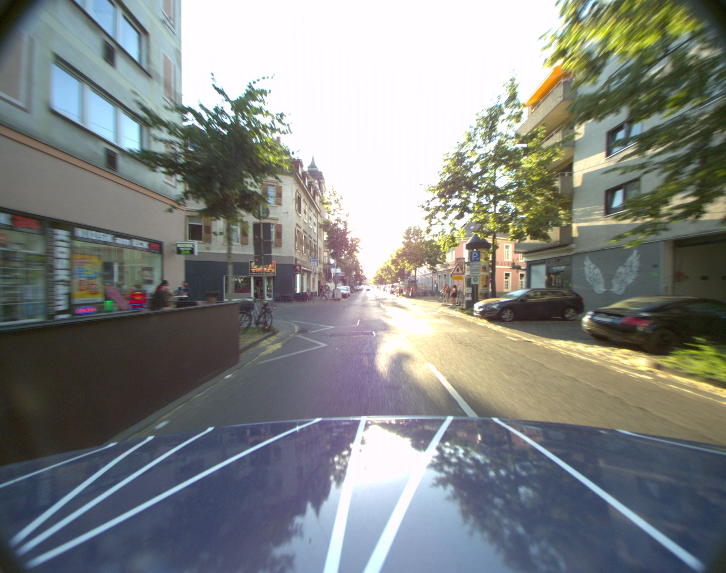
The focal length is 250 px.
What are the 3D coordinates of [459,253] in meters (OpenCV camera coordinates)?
(13.26, -5.03, 35.60)

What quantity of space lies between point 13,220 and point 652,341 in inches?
543

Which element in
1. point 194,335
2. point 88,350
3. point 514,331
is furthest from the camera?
point 514,331

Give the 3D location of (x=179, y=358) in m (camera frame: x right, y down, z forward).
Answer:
(-2.61, 0.98, 3.60)

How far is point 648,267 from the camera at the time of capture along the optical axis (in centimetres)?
1110

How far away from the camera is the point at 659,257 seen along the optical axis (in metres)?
10.7

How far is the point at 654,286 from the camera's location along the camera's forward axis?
10.8 m

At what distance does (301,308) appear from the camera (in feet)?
65.0

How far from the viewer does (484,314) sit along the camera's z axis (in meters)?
11.5

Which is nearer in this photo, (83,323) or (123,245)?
(83,323)

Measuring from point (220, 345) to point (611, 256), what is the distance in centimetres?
1727

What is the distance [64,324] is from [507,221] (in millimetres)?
16213

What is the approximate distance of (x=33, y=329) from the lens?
5.35 meters

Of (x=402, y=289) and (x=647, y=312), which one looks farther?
(x=402, y=289)

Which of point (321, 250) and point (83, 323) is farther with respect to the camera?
point (321, 250)

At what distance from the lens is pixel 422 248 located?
3757 centimetres

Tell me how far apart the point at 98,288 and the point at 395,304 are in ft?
61.2

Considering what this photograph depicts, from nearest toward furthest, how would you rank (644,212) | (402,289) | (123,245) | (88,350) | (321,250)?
(88,350) → (644,212) → (123,245) → (321,250) → (402,289)

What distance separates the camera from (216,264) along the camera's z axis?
2142 cm

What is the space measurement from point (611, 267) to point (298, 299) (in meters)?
23.3

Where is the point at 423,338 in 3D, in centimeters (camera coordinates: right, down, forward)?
(194, 160, 836)

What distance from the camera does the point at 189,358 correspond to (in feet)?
12.5

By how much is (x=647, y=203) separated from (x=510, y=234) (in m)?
6.30
